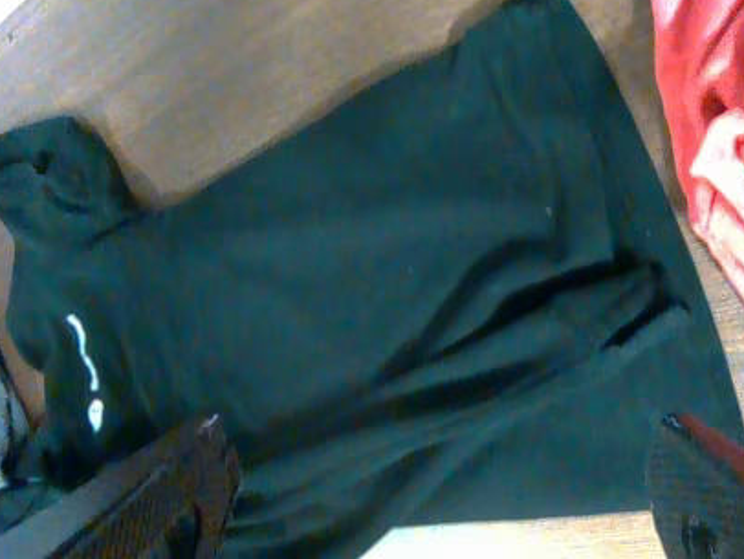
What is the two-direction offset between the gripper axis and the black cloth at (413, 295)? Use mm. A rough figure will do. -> 16 mm left, 110 mm down
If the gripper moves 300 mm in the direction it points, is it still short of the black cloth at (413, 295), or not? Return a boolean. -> false
